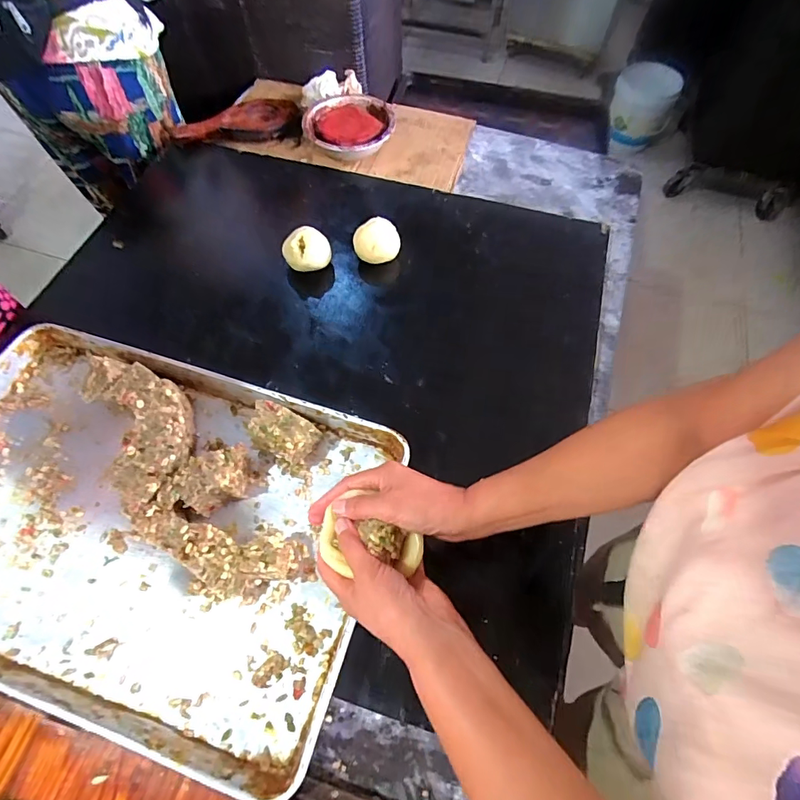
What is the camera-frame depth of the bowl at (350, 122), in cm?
90.6
